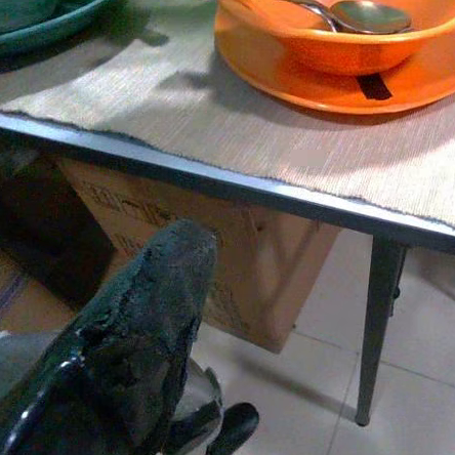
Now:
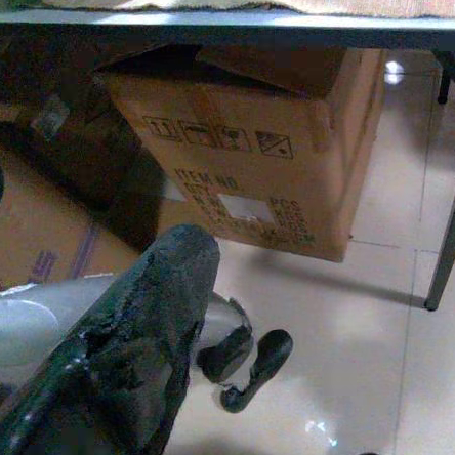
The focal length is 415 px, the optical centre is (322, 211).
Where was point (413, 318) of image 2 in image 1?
[342, 429]
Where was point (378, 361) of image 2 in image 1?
out of view
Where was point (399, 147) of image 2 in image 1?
[361, 240]
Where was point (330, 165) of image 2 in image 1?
[260, 262]
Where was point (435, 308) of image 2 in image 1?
[365, 424]
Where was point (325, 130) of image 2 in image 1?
[253, 230]
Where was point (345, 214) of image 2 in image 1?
[285, 306]
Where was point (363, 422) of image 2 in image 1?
out of view
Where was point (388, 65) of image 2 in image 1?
hidden
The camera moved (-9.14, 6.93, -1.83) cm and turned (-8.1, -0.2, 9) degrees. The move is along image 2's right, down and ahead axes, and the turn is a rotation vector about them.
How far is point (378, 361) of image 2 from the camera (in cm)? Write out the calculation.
Same point in image 1: out of view, so can't triangulate
Depth ≈ 80.3 cm
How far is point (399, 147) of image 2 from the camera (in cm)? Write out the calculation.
Same point in image 1: (361, 240)
Lens distortion: small
Corrected for the turn = (361, 240) rotated by (8.1, 0.2, -9) degrees = (362, 175)
Shift in x = 362 - 399 = -37 px
Pixels from centre = 362 - 322 = 40 px
Depth = (focal length × move right - pixels from centre × move ahead) / shift = (415 × (-9.14) - 40 × (-1.83)) / (-37) = (-3793.1 - (-73.2)) / (-37) = -3719.9 / (-37) = 100.5 cm
